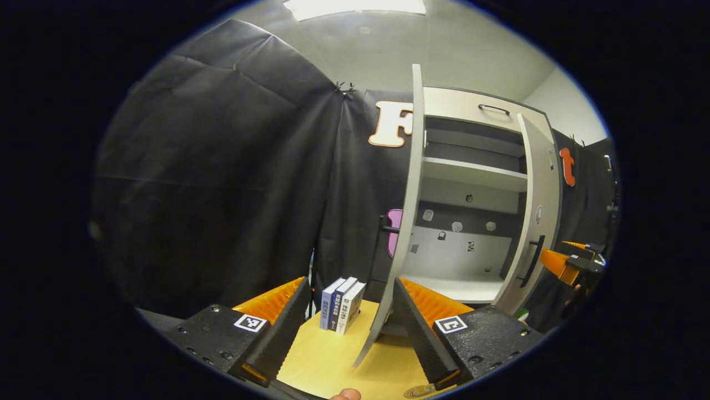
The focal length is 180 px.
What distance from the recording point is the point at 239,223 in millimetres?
432

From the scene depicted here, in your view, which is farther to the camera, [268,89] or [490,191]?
[490,191]

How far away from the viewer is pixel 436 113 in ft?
1.386

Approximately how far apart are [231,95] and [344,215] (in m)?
0.736

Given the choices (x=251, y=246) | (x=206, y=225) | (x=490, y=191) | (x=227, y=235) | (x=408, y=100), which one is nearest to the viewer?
(x=206, y=225)

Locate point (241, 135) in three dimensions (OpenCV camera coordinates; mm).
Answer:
(-325, -217, 398)

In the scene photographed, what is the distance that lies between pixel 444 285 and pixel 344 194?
62.7 centimetres

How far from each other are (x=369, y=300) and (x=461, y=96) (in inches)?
41.51

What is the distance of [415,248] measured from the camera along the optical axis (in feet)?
2.163

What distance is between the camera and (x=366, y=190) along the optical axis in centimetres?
81.9

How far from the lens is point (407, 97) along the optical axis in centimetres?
79.7

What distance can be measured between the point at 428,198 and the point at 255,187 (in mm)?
615

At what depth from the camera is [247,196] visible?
1.492 feet

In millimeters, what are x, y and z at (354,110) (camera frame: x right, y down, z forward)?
(-3, -605, 912)

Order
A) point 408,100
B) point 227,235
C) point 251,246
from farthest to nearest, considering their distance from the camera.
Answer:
point 408,100 > point 251,246 > point 227,235

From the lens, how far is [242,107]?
37.4 centimetres

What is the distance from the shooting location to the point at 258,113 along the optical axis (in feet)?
1.427

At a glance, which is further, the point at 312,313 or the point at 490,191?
the point at 312,313

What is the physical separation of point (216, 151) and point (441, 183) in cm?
76.4

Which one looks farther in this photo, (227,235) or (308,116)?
(308,116)

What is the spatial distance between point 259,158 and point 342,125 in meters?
0.587

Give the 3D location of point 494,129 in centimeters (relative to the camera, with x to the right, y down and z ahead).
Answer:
(42.8, -25.3, 37.0)

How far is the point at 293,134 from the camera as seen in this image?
608 mm
